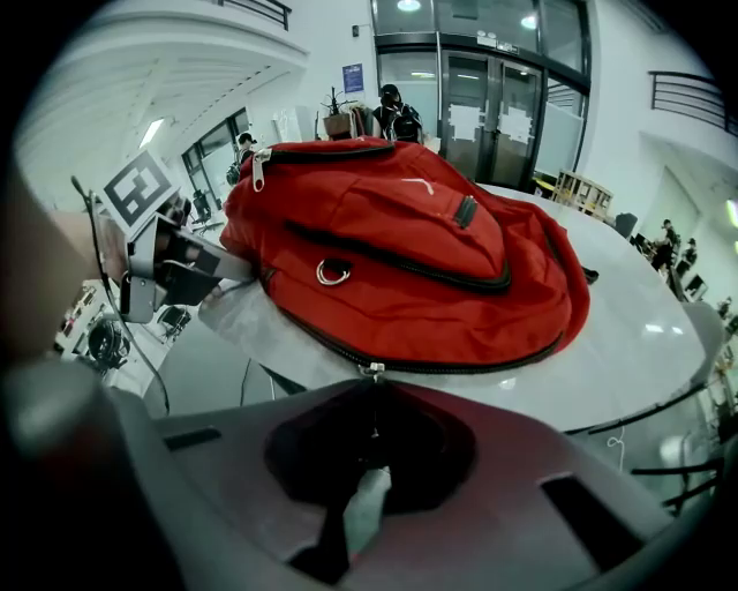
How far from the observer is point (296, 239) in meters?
0.16

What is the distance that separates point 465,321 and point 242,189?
0.808 ft

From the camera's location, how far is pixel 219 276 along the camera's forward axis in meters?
0.15

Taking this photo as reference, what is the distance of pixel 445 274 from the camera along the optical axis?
0.437 feet

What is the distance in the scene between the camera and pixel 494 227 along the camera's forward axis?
153 mm

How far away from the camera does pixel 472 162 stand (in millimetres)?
2246

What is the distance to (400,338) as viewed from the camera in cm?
12.2

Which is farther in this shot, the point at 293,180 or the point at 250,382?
the point at 250,382

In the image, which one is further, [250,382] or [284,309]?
[250,382]

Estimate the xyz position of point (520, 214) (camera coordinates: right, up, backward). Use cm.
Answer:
(22.7, 12.6, -21.2)

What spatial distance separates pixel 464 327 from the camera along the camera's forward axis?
0.11 meters

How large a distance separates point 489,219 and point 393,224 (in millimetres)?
109

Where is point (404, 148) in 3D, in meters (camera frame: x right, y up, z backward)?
(0.043, 0.218, -0.213)

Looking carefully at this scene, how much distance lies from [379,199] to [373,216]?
17 millimetres

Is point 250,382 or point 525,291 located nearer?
point 525,291

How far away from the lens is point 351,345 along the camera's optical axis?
12.8 centimetres

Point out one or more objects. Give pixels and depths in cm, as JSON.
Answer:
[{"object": "black main zipper", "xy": [461, 368], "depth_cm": 10.7}]

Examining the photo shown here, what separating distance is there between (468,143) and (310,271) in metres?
3.41
